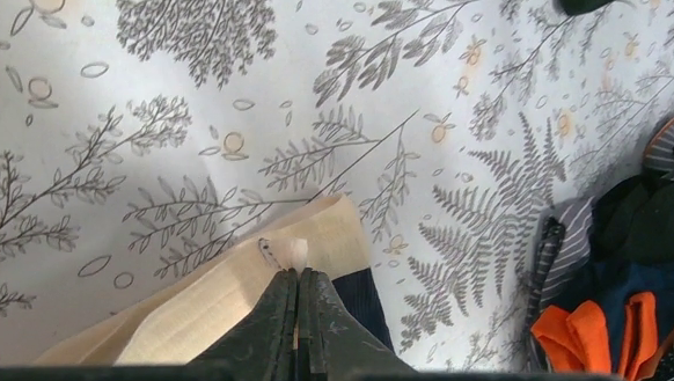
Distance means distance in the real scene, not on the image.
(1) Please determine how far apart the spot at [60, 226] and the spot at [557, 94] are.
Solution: 26.8 cm
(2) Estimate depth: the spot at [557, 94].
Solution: 29.8 cm
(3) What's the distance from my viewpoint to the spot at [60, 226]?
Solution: 15.3 cm
